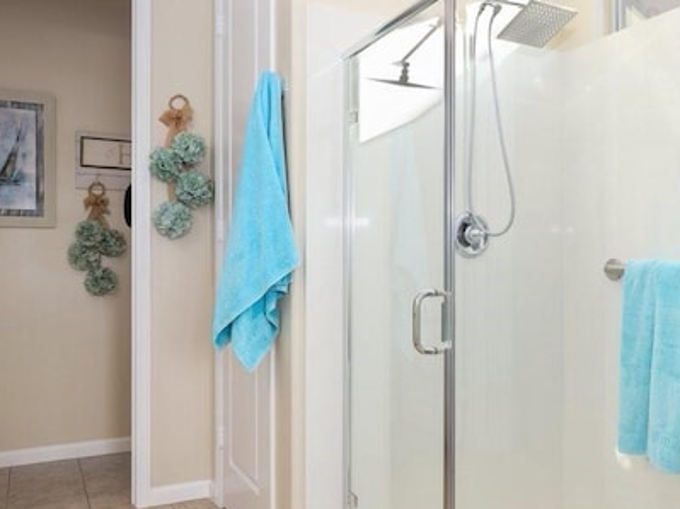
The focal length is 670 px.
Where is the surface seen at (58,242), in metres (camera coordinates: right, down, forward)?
(-1.52, -0.06, 3.82)

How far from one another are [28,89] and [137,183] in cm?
117

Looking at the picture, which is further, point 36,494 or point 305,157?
point 36,494

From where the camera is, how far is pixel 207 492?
10.4 feet

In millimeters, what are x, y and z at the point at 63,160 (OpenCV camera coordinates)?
(-1495, -509, 3845)

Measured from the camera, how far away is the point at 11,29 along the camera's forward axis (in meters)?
3.75

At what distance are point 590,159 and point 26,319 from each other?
3111 millimetres

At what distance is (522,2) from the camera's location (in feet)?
5.96

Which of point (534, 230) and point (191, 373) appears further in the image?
point (191, 373)

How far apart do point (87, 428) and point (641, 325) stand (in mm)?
3164

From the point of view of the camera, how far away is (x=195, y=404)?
317 centimetres

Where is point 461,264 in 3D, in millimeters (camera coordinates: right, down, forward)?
(341, 29, 1865)

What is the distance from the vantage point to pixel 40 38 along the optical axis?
3.80 m

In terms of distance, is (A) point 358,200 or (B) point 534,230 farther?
(A) point 358,200

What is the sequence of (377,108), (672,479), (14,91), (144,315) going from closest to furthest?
(672,479) → (377,108) → (144,315) → (14,91)

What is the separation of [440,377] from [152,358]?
1.65 m

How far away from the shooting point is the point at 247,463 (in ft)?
8.75

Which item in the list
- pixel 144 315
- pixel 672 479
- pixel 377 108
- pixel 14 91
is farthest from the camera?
pixel 14 91

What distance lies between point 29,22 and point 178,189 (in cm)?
152

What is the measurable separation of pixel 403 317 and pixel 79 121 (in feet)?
8.48

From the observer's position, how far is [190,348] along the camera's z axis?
3.17 m

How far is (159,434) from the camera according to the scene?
3094 mm

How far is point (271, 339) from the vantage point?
2311mm
